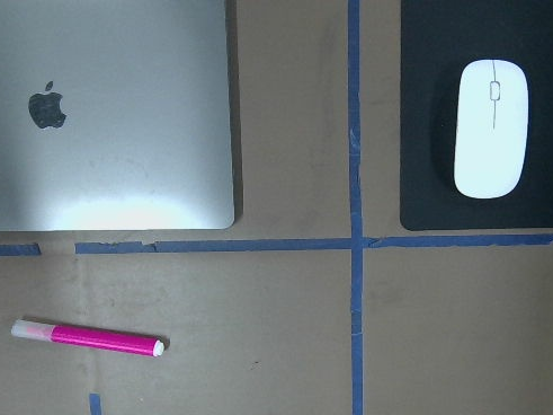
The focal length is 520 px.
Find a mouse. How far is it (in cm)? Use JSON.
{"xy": [492, 121], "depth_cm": 42.5}
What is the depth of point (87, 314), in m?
0.475
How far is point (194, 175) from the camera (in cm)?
44.7
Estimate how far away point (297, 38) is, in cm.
43.4
